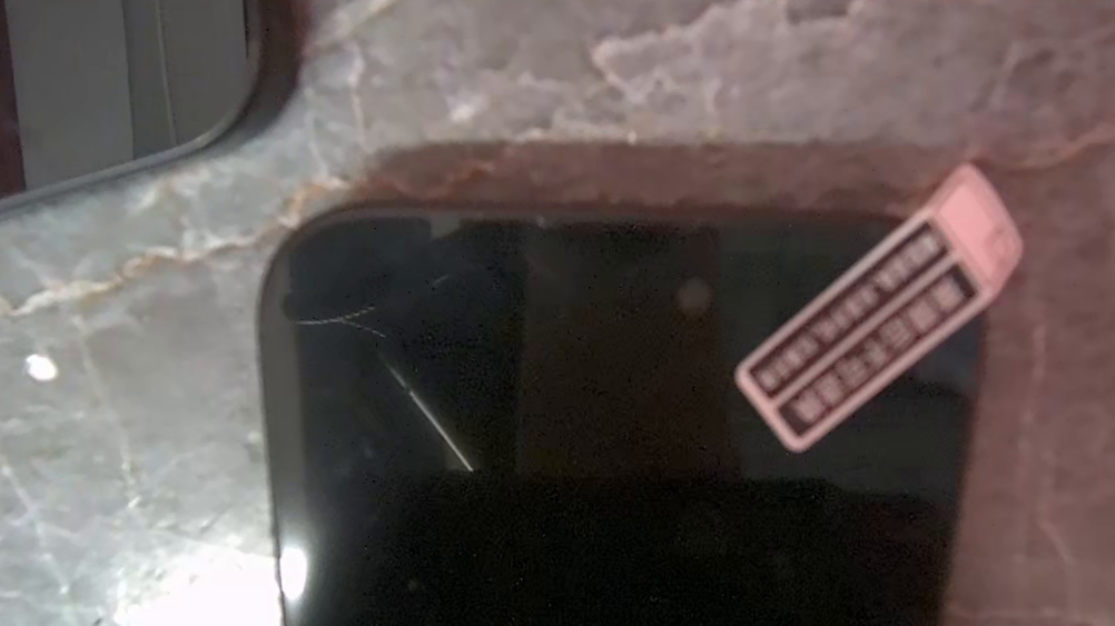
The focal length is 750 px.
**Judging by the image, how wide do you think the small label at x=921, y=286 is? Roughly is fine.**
Approximately 1 centimetre.

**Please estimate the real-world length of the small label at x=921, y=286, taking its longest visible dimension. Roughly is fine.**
Approximately 3 centimetres.

